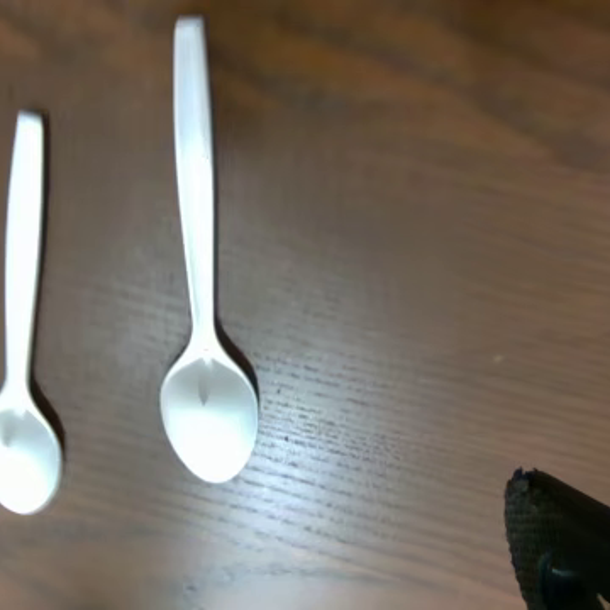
Along the hand's own axes, what displacement gets it to the white handle at pixel (x=27, y=155)?
It needs 6.9 centimetres left, 3.8 centimetres up and 11.0 centimetres forward.
In which direction and by how much should the end effector translate sideways to align with the spoon at pixel (x=209, y=400)?
It comes to 1.1 centimetres left.
How far ahead of the fingertips, along the approach axis, is the spoon at pixel (x=209, y=400)?
9.5 centimetres ahead.
